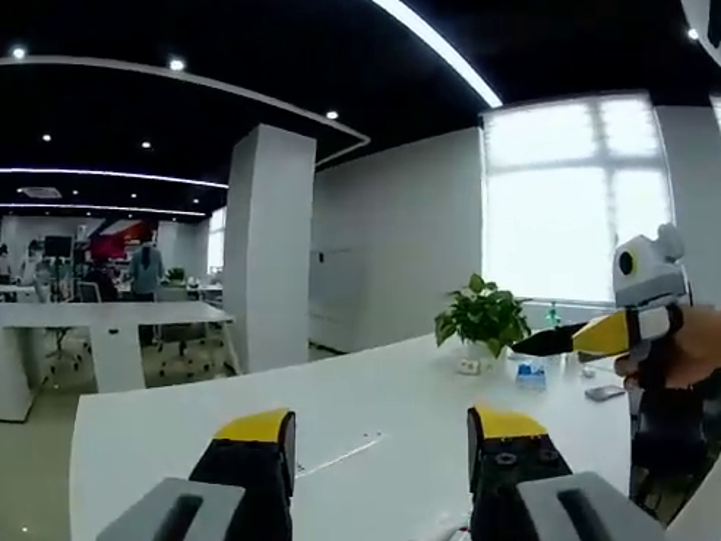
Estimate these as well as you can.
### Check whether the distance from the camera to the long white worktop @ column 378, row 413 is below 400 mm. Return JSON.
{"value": false}

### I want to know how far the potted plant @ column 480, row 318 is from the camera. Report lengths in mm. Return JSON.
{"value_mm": 1032}

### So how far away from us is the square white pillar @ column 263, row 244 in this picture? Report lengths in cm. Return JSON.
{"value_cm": 275.8}

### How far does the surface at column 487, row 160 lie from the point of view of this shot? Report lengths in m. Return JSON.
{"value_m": 2.579}

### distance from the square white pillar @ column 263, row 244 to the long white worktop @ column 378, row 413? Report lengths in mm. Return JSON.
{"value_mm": 2269}

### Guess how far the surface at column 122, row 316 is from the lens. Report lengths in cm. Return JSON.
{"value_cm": 186.8}

